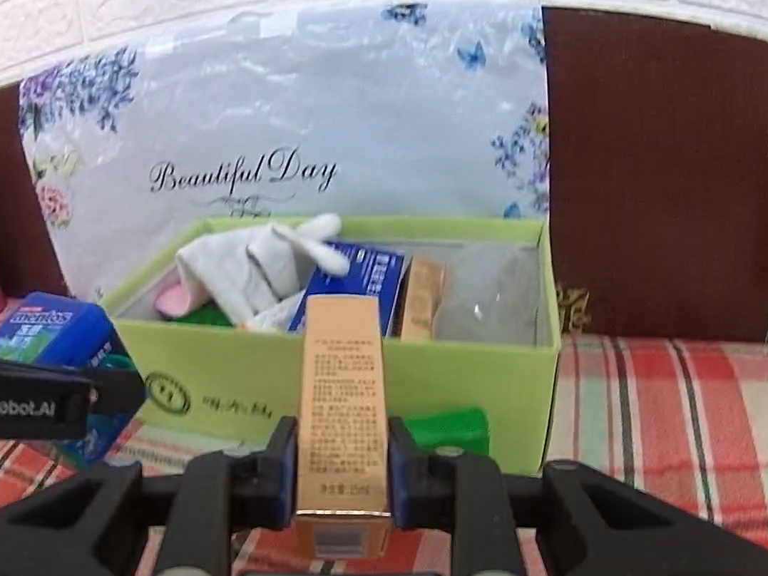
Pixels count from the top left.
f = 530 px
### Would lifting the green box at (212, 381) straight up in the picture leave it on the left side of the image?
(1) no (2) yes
(2)

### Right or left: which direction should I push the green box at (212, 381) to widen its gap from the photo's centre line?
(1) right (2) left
(2)

